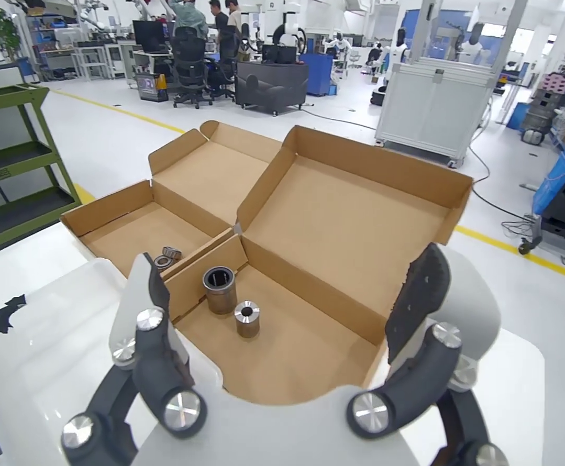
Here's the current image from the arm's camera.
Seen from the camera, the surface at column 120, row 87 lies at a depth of 460 centimetres.
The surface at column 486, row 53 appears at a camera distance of 211 centimetres.
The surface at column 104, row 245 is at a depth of 55 centimetres.
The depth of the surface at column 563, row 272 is 138 centimetres.
